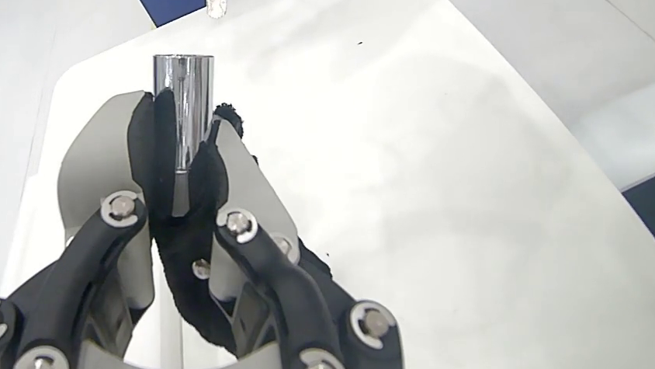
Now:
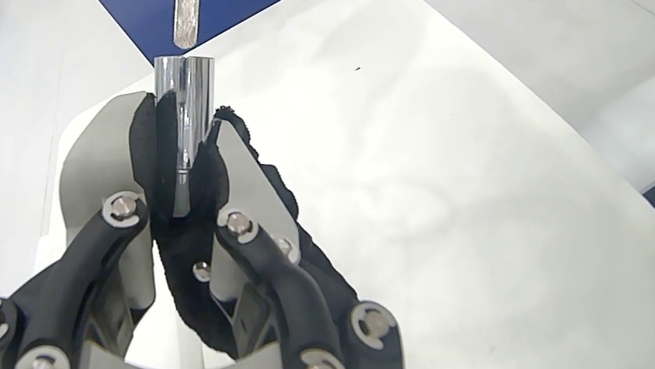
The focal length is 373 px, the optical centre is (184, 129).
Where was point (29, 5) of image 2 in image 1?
out of view
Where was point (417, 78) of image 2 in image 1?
[418, 57]
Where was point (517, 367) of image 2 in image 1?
[480, 328]
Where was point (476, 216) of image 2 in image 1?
[458, 190]
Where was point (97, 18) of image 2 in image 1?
out of view
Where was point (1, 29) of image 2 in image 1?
out of view
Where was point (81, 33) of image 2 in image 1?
out of view
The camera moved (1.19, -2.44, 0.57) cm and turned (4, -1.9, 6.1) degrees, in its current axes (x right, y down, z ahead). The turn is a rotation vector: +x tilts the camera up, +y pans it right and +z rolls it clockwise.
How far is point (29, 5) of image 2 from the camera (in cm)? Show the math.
Same point in image 1: out of view, so can't triangulate
Depth by eye ~ 326.0 cm
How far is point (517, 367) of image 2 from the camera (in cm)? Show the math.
Same point in image 1: (480, 328)
Lens distortion: too large to triangulate
Depth by eye ~ 23.6 cm
